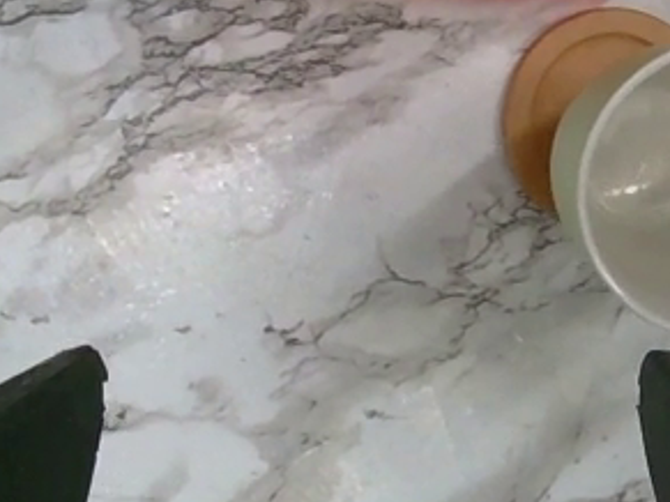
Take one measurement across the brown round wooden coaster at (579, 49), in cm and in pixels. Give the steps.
Real size ≈ 7.9 cm
Edges: (511, 168), (630, 10)
Size in pixels = √((630 − 511)² + (168 − 10)²) = 198 px
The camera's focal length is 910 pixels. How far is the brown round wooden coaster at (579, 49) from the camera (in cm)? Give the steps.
Depth = focal length × real size ÷ size in pixels = 910 × 7.9 ÷ 198 = 36.3 cm
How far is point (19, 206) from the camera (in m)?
0.34
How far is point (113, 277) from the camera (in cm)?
34.8
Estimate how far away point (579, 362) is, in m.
0.38
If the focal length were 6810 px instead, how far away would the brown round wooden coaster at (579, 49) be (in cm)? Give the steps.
Depth = focal length × real size ÷ size in pixels = 6810 × 7.9 ÷ 198 = 271.7 cm
